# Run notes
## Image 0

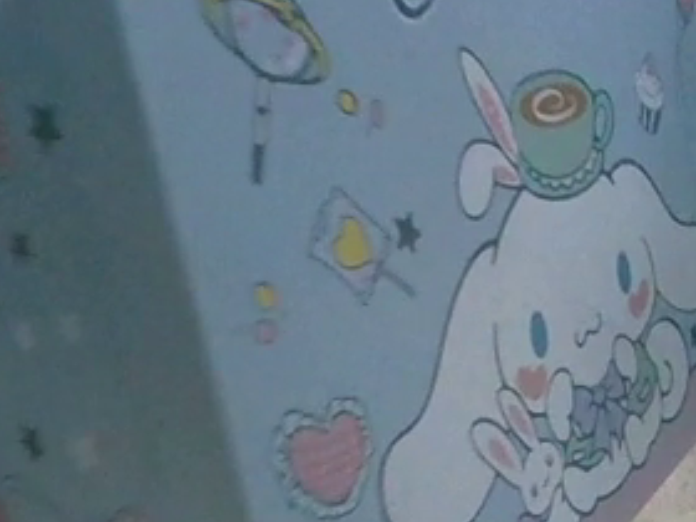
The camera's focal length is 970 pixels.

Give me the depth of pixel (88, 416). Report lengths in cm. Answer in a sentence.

The depth is 13.4 cm.

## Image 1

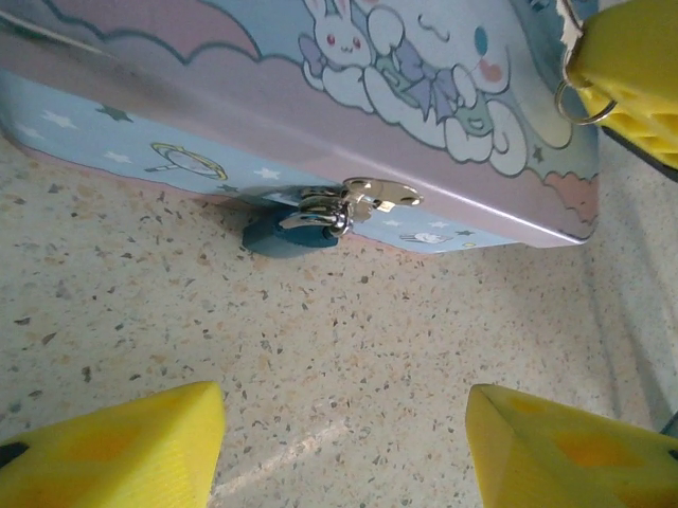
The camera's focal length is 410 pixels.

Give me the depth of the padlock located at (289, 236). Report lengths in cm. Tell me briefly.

About 12.7 cm.

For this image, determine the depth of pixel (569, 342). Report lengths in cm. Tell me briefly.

Somewhere near 26.3 cm.

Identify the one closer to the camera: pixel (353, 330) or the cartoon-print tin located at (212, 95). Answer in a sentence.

The cartoon-print tin located at (212, 95) sits closer.

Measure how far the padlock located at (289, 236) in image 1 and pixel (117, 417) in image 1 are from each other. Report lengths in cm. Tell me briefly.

approx 6.9 cm

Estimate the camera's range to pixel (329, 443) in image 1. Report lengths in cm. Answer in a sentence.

It's roughly 15.9 cm from the lens.

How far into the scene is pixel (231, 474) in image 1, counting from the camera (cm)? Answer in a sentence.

Its depth is about 13.7 cm.

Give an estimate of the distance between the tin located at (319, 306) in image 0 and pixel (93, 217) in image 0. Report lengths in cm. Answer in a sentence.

My estimate is 3.1 cm.

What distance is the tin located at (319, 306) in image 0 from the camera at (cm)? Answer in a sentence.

Its depth is about 12.6 cm.

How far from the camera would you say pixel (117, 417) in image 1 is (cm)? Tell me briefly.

Depth: 7.3 cm.

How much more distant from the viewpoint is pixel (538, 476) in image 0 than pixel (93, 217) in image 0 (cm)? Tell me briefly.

Estimated 4.8 cm.

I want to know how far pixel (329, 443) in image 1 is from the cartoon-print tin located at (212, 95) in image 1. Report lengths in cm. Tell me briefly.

Best guess: 13.6 cm.

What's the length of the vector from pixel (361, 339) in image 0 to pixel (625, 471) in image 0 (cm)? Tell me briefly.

Straight line: 8.3 cm.

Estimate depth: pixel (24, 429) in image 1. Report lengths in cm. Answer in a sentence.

Pixel (24, 429) in image 1 sits about 10.8 cm away.

